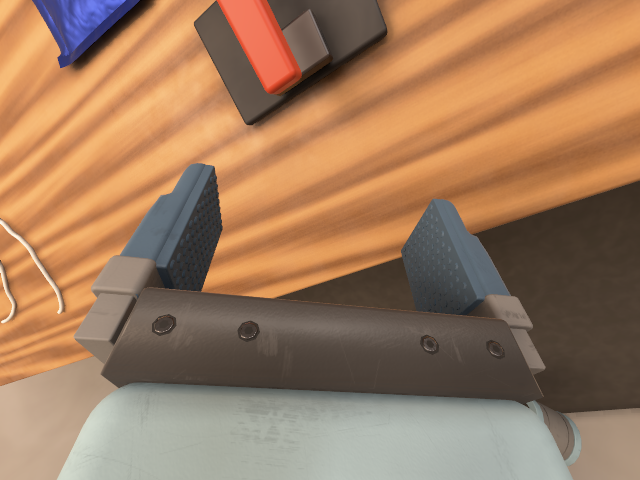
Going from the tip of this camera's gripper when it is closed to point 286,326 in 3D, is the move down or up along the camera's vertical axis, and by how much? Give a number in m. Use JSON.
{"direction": "down", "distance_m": 0.032}

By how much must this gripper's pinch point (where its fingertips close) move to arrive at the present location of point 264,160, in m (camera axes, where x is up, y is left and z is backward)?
(0.090, 0.072, -0.221)

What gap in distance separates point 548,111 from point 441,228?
248mm

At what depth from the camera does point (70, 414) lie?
1736 millimetres

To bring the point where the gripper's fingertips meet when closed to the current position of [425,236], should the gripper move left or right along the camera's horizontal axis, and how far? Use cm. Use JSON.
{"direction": "right", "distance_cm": 4.8}

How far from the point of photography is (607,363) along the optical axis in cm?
106.5

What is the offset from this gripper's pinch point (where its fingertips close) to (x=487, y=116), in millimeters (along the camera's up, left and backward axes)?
(111, -166, -141)

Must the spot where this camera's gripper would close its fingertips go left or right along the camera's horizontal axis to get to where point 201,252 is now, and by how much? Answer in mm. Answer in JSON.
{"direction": "left", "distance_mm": 47}

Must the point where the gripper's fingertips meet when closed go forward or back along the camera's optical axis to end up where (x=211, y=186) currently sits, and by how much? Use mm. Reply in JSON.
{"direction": "back", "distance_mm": 21}

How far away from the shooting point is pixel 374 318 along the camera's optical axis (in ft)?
0.224

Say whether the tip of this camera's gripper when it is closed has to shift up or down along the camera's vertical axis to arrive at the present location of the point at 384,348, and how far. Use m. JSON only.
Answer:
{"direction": "down", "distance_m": 0.038}

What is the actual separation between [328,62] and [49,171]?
0.508 metres

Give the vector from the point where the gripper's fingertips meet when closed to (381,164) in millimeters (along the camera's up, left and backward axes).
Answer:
(75, -70, -184)

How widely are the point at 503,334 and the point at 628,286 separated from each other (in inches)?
53.57

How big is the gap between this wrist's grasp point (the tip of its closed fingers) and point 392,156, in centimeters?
21.2

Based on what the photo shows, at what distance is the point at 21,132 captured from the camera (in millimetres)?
448

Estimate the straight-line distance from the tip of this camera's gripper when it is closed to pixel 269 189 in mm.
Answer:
249

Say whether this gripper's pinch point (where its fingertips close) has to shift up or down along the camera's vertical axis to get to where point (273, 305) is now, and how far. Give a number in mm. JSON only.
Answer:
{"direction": "down", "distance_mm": 28}

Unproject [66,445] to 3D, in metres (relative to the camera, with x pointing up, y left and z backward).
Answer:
(-1.264, 1.560, -1.674)

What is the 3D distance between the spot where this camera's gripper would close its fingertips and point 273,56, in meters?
0.150
